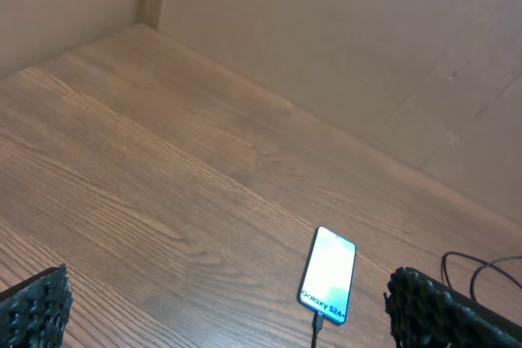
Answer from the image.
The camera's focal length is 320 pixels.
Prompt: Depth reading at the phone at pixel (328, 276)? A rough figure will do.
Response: about 0.50 m

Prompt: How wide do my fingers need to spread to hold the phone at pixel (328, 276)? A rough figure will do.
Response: about 0.08 m

